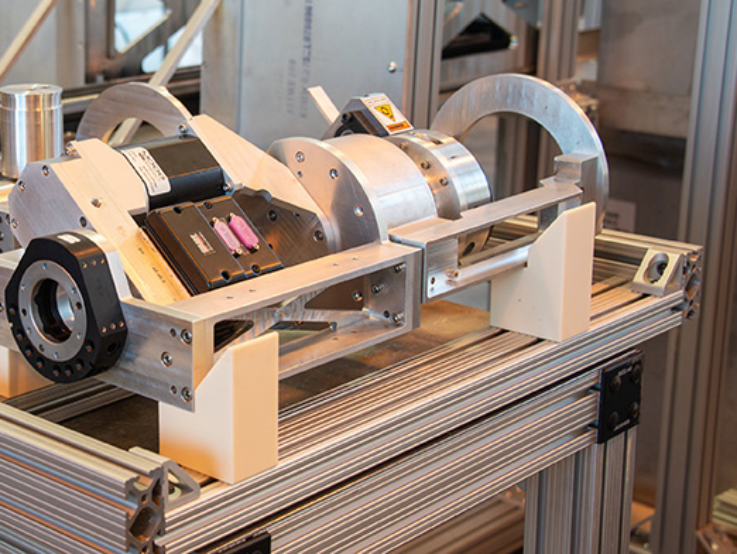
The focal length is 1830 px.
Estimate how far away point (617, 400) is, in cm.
149.0
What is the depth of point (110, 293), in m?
1.20
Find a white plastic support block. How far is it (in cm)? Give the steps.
Location: (229, 416)
Edges: (196, 469), (278, 338)
Apparent size = √((278 − 196)² + (469 − 338)²) = 155 px
Physical size ≈ 10.1 cm
Distance = focal length × physical size / apparent size = 1830 × 10.1 / 155 = 119.2 cm
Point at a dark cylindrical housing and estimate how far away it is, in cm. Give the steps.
Location: (177, 171)
Edges: (122, 153), (226, 184)
Apparent size = √((226 − 122)² + (184 − 153)²) = 109 px
Physical size ≈ 7.9 cm
Distance = focal length × physical size / apparent size = 1830 × 7.9 / 109 = 132.6 cm
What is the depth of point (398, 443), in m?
1.29
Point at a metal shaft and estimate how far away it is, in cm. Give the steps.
Location: (30, 125)
Edges: (16, 177), (40, 85)
Apparent size = √((40 − 16)² + (177 − 85)²) = 95 px
Physical size ≈ 7.4 cm
Distance = focal length × physical size / apparent size = 1830 × 7.4 / 95 = 142.5 cm
